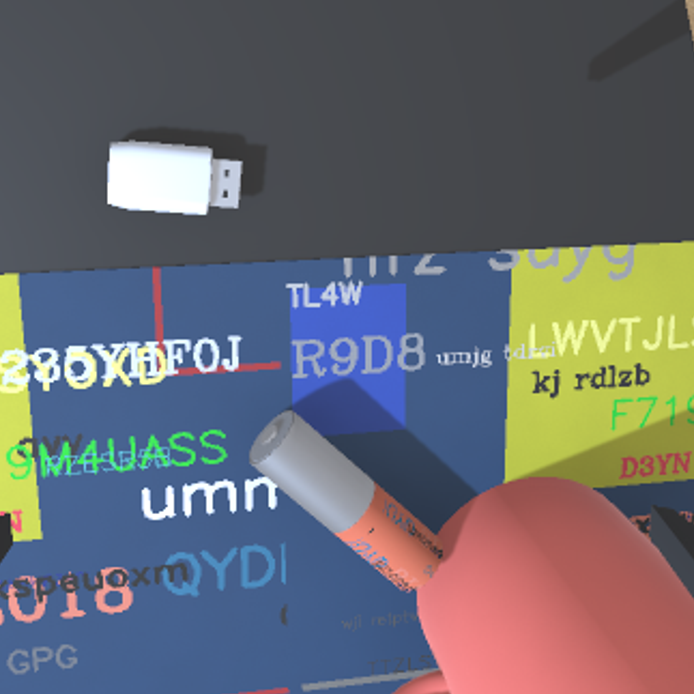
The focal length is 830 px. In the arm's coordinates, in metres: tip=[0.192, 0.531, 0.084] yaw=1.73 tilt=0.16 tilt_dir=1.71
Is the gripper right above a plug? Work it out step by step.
Plug: at (170, 179)
Spot straight below the gripper: (260, 312)
Error right in the picture ≈ -0.025 m
Error up in the picture ≈ 0.045 m
Picture right, in the arm's axes = (cos(yaw), sin(yaw)) = (cos(1.73), sin(1.73)) = (-0.159, 0.987)
Picture up, in the arm's axes = (-sin(yaw), cos(yaw)) = (-0.987, -0.159)
Move = error right × picture right + error up × picture up = -0.025 × (-0.159, 0.987) + 0.045 × (-0.987, -0.159) = (-0.040, -0.032) m
Goal = tip + move = (0.192, 0.531) + (-0.040, -0.032) = (0.152, 0.499) m
Length of the move = √((-0.040)² + (-0.032)²) = 0.051 m
Lined up (within 0.02 m)? 0.051 ≥ 0.02, so no
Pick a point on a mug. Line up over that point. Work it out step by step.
Mug: at (576, 647)
Spot straight below the gripper: (260, 312)
Error right in the picture ≈ 0.073 m
Error up in the picture ≈ -0.071 m
Picture right, in the arm's axes = (cos(yaw), sin(yaw)) = (cos(1.73), sin(1.73)) = (-0.159, 0.987)
Picture up, in the arm's axes = (-sin(yaw), cos(yaw)) = (-0.987, -0.159)
Move = error right × picture right + error up × picture up = 0.073 × (-0.159, 0.987) + (-0.071) × (-0.987, -0.159) = (0.058, 0.083) m
Goal = tip + move = (0.192, 0.531) + (0.058, 0.083) = (0.250, 0.614) m
Length of the move = √(0.058² + 0.083²) = 0.101 m
Lined up already (within 0.02 m)? 0.101 ≥ 0.02, so no
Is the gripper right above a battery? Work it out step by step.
Battery: at (347, 501)
Spot straight below the gripper: (260, 312)
Error right in the picture ≈ 0.023 m
Error up in the picture ≈ -0.056 m
Picture right, in the arm's axes = (cos(yaw), sin(yaw)) = (cos(1.73), sin(1.73)) = (-0.159, 0.987)
Picture up, in the arm's axes = (-sin(yaw), cos(yaw)) = (-0.987, -0.159)
Move = error right × picture right + error up × picture up = 0.023 × (-0.159, 0.987) + (-0.056) × (-0.987, -0.159) = (0.052, 0.032) m
Goal = tip + move = (0.192, 0.531) + (0.052, 0.032) = (0.244, 0.563) m
Length of the move = √(0.052² + 0.032²) = 0.061 m
Lined up (within 0.02 m)? 0.061 ≥ 0.02, so no
